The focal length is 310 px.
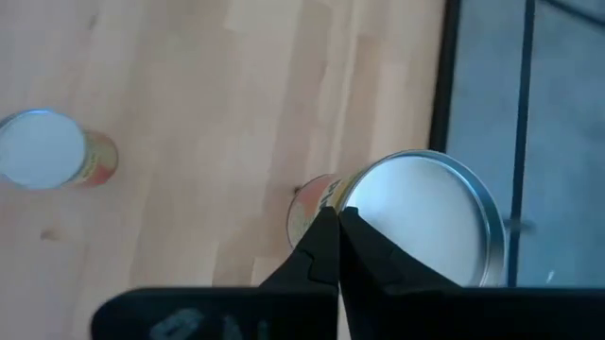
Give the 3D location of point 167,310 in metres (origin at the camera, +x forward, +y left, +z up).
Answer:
(0.035, 0.015, -0.016)

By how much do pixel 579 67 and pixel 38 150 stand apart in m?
2.53

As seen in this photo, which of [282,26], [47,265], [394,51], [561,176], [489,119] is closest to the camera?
[47,265]

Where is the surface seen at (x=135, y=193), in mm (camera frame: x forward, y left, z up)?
(359, 195, -29)

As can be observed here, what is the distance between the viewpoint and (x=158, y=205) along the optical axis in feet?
1.20

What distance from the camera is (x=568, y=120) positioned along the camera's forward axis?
177.7 centimetres

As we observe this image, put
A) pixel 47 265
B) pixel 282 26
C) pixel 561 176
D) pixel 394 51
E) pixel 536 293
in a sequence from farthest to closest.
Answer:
pixel 561 176
pixel 394 51
pixel 282 26
pixel 47 265
pixel 536 293

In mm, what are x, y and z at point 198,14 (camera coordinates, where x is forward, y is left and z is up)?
(391, 132, 198)

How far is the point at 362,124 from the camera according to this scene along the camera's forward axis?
452mm

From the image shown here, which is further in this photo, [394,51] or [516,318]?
[394,51]

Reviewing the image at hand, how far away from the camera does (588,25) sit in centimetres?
185.9

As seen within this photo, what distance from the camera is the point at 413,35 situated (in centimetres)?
48.6

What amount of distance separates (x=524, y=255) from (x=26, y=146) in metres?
2.04

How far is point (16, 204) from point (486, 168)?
5.844 ft

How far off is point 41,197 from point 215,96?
0.727ft

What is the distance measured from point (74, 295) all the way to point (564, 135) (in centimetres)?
230.2

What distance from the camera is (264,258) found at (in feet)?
1.31

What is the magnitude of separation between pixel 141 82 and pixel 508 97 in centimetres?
185.8

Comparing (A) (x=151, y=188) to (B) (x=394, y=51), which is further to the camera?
(B) (x=394, y=51)

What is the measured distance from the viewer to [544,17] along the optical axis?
1760mm

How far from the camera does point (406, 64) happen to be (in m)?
0.48

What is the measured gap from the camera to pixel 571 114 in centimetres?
178.4

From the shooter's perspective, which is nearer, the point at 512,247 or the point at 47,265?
the point at 47,265
